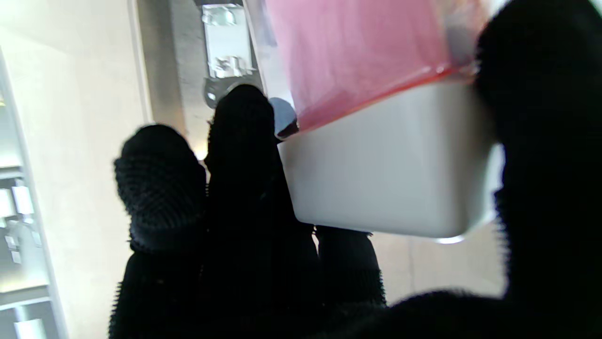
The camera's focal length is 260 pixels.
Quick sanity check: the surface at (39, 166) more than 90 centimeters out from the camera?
no
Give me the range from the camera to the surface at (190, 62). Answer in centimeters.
about 47.9 centimeters
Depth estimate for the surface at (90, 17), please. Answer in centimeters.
about 45.6 centimeters
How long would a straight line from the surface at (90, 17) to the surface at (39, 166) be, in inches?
about 11.3 inches
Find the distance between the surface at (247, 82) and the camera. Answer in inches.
about 19.0 inches
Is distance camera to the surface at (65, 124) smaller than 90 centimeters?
yes
